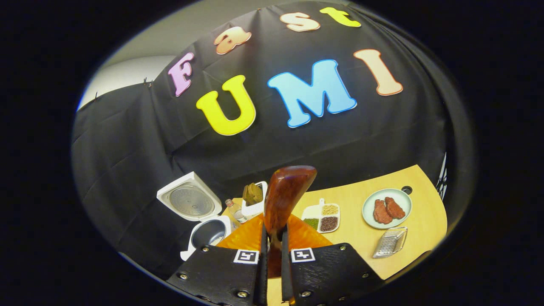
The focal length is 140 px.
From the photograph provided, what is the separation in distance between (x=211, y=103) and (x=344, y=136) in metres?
0.71

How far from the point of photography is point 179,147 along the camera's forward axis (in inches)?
32.16

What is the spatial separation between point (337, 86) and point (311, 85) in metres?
0.12

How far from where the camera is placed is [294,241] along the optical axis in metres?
0.08

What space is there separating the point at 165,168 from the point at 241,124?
2.472 ft

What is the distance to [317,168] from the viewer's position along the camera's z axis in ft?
2.23

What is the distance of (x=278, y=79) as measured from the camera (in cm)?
53.3

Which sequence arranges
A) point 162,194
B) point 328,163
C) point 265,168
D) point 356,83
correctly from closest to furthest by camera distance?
1. point 162,194
2. point 356,83
3. point 328,163
4. point 265,168

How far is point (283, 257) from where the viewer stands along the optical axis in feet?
0.19

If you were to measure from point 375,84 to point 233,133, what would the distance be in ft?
2.55

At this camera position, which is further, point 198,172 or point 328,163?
point 198,172

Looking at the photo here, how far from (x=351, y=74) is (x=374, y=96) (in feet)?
0.51

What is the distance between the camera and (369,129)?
52.1cm

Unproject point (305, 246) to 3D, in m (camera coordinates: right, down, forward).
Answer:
(0.021, 0.068, 0.070)

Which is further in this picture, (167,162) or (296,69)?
(167,162)

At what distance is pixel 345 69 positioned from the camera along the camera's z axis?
0.43 metres

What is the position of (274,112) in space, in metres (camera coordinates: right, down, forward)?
(0.007, -0.234, 0.611)

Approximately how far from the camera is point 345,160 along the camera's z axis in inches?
24.44

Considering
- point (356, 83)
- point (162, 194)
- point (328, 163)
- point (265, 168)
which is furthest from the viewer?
point (265, 168)

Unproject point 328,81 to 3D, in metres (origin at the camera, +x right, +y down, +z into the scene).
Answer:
(0.248, -0.380, 0.487)

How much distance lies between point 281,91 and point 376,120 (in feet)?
1.57

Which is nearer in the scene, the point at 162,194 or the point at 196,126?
the point at 162,194

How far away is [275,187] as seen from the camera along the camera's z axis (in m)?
0.08
